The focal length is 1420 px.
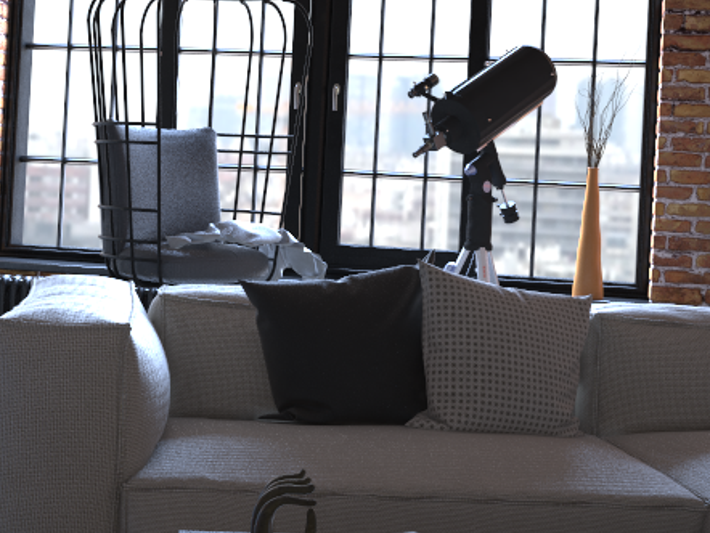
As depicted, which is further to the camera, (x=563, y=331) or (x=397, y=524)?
(x=563, y=331)

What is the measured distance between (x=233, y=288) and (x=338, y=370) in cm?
44

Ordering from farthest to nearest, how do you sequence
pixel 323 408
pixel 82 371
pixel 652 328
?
pixel 652 328 → pixel 323 408 → pixel 82 371

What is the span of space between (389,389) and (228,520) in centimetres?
66

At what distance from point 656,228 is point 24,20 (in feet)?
9.71

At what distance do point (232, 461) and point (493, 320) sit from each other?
0.75 metres

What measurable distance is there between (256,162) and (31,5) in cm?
132

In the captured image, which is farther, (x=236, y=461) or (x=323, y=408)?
(x=323, y=408)

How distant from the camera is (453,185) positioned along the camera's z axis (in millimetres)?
43732

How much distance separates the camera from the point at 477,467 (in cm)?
284

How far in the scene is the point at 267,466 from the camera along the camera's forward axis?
277 cm

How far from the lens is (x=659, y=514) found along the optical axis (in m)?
2.77

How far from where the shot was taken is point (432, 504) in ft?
8.90

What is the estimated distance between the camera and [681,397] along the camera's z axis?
3472mm

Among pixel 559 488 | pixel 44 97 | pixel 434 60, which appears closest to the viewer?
pixel 559 488

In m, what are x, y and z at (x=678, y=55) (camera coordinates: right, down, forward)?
(1.28, -0.84, 5.72)

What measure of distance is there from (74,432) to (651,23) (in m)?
4.00

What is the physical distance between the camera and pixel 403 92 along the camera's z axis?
43.7m

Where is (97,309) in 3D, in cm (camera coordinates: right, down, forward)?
(-51, 8, 280)

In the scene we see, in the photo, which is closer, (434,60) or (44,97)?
(434,60)

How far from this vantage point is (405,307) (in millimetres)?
3253

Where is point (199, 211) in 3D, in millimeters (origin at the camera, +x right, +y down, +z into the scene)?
(-529, -189, 4834)

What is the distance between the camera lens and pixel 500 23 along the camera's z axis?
142 feet
